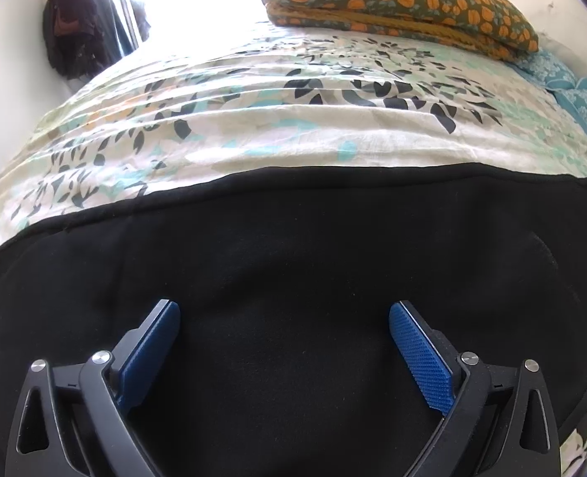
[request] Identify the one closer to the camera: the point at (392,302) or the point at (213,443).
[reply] The point at (213,443)
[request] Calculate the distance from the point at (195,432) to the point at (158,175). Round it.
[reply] 6 in
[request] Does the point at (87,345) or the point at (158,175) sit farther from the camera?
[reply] The point at (158,175)
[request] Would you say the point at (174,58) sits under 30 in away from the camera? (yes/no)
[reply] Yes
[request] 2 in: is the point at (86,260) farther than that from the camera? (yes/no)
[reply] Yes
